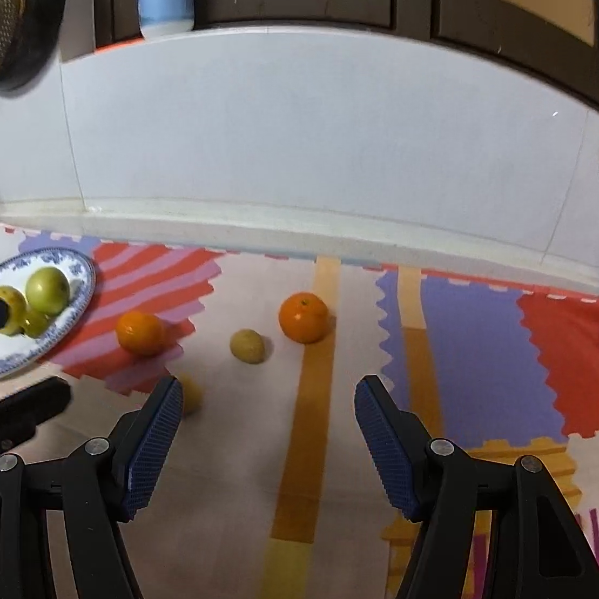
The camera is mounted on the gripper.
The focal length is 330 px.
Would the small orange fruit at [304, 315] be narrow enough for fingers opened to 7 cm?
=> yes
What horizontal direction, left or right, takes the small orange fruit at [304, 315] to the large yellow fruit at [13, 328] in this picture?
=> left
